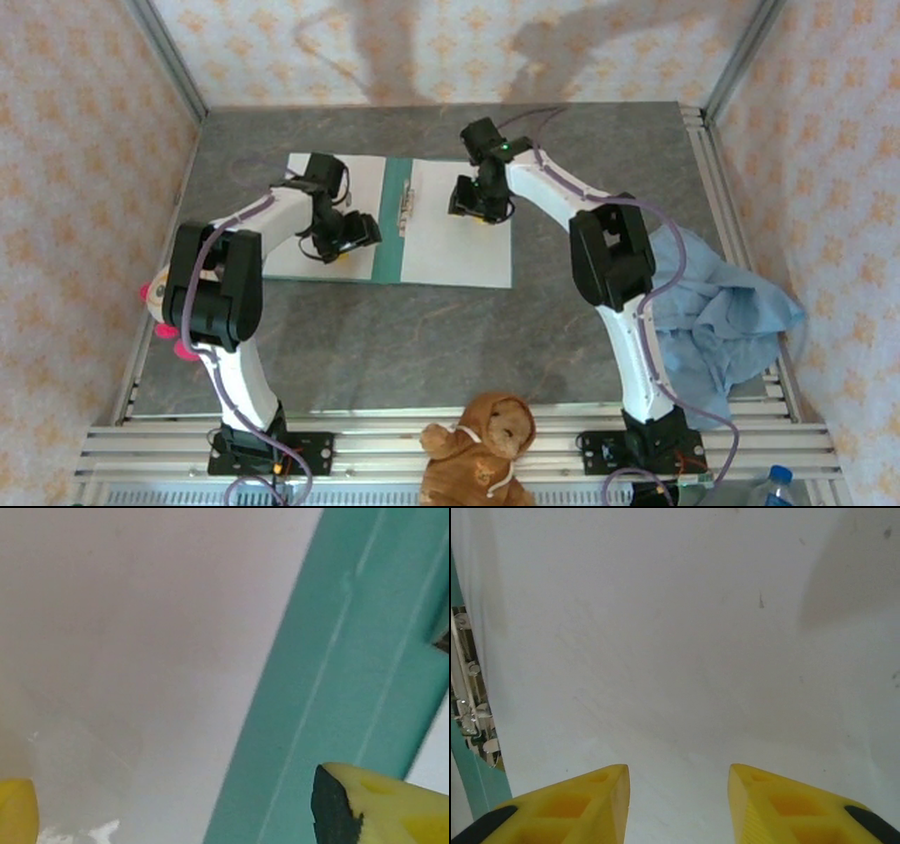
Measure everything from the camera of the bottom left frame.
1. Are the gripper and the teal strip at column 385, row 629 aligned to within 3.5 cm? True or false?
false
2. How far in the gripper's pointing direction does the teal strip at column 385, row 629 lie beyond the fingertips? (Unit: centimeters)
3.9 cm
